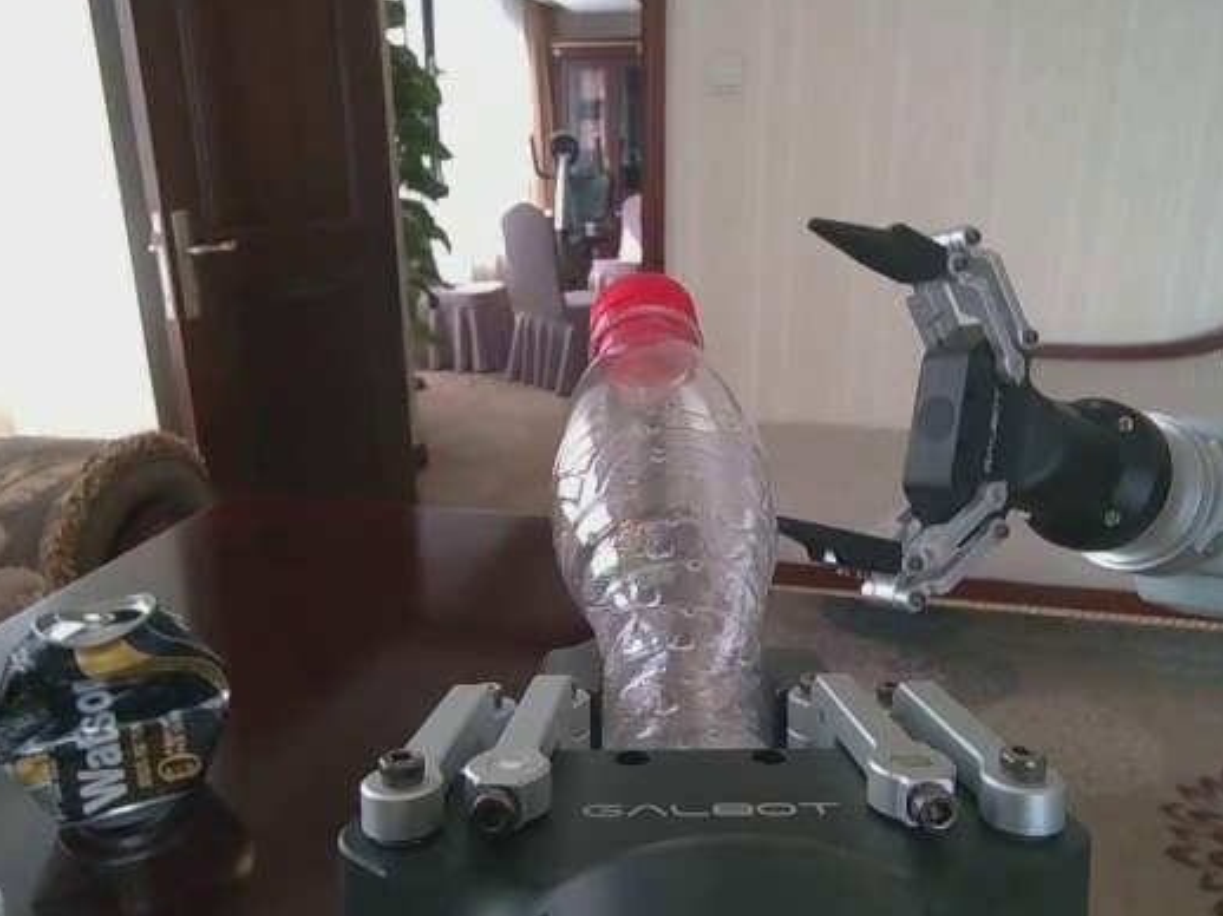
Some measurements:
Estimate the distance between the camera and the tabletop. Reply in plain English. Around 66.7 centimetres.
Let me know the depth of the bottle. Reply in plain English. Depth: 19.1 centimetres.
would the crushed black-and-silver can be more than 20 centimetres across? No.
